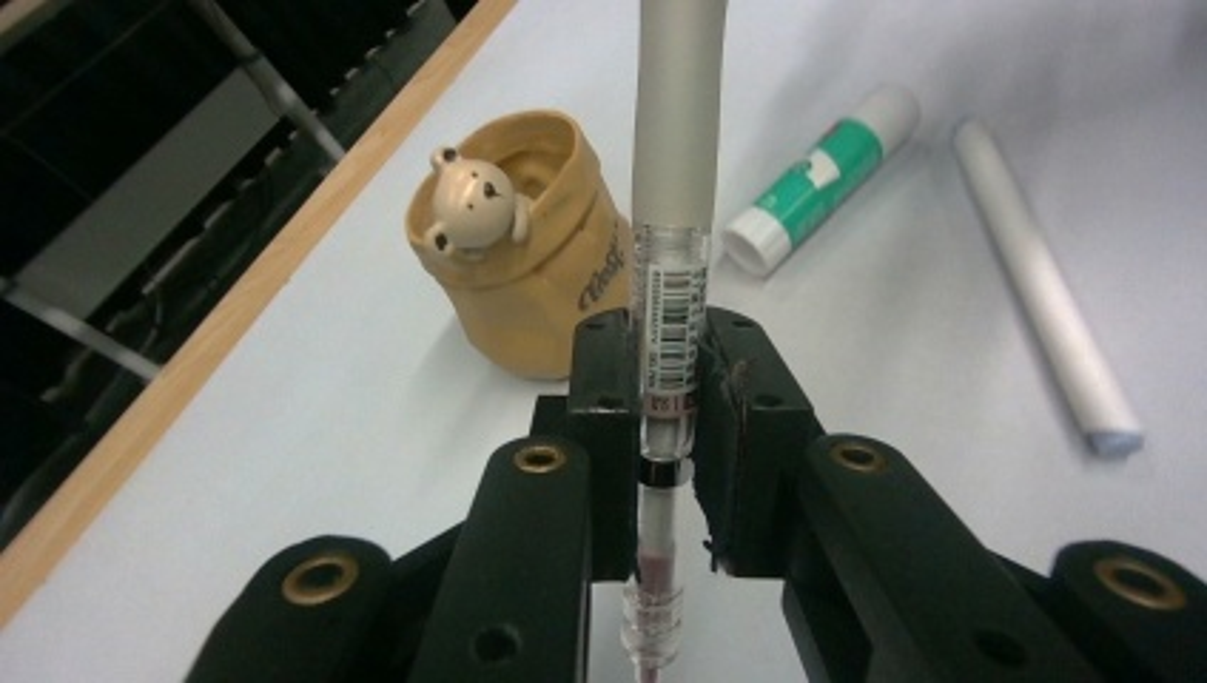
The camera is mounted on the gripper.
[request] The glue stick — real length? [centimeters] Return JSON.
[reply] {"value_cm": 10}
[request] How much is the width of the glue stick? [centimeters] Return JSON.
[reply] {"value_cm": 2}
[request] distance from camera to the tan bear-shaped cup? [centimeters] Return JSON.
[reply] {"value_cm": 20}
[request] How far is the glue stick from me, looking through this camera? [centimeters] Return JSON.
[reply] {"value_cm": 24}
